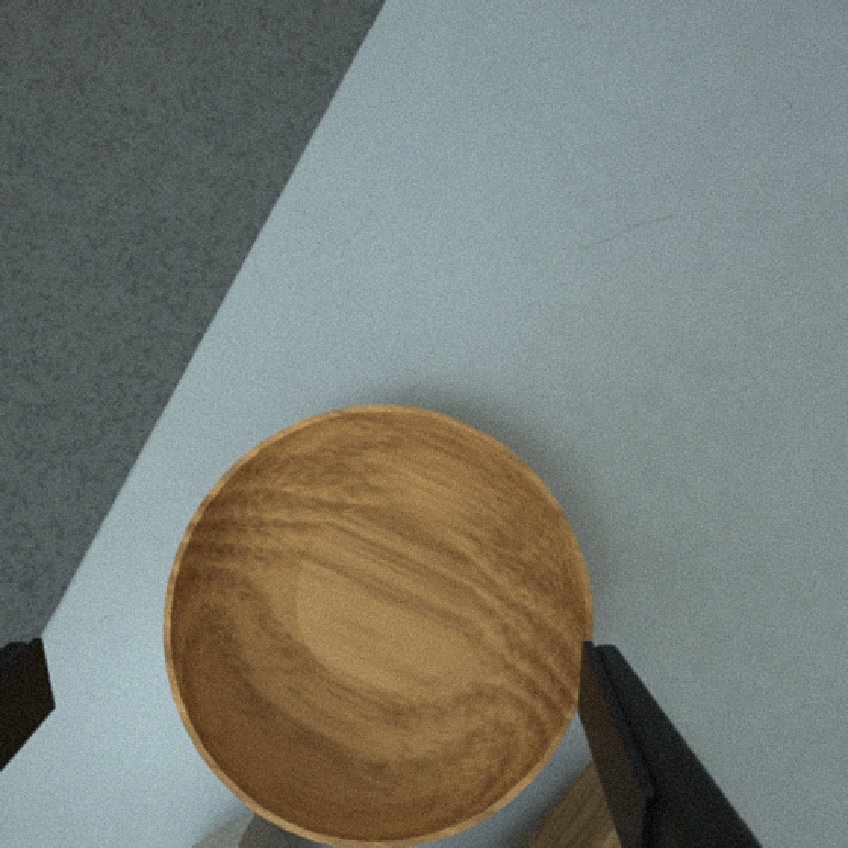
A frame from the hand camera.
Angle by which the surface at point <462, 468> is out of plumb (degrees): 43
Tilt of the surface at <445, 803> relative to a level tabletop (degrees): 74
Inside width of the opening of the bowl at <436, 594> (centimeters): 11
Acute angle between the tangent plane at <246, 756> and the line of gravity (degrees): 18
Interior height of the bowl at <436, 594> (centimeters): 3
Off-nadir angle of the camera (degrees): 8
